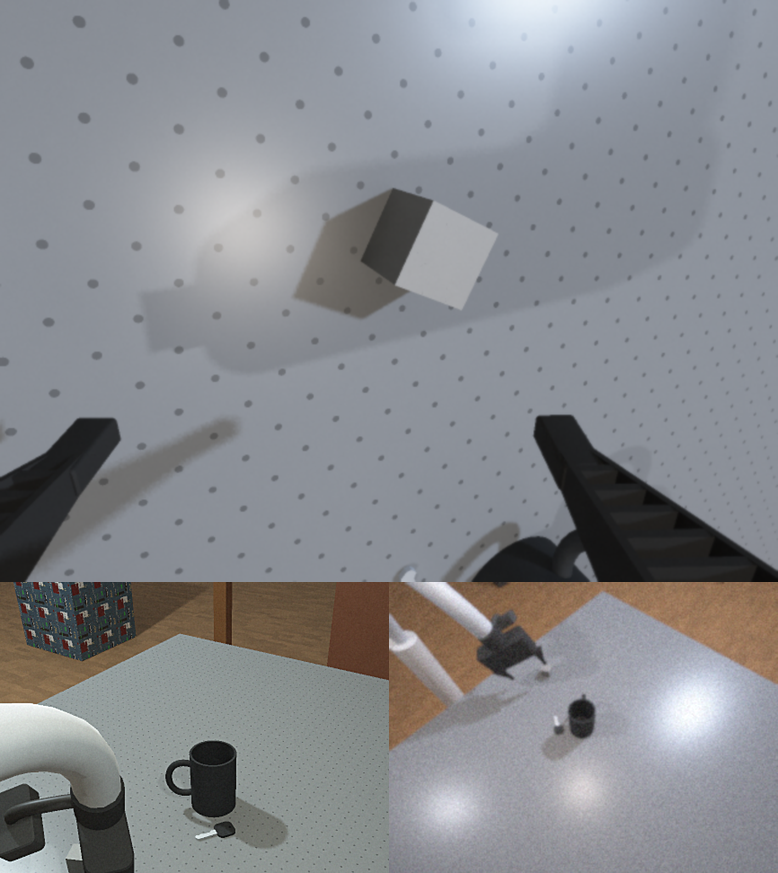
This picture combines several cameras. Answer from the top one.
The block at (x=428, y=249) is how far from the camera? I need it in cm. 14.6 cm
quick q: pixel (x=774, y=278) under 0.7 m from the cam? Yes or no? yes
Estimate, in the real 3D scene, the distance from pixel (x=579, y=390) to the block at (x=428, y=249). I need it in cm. 14.1 cm
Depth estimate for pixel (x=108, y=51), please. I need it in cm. 12.0 cm
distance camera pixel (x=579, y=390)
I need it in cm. 24.2 cm
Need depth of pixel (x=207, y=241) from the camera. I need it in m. 0.144 m
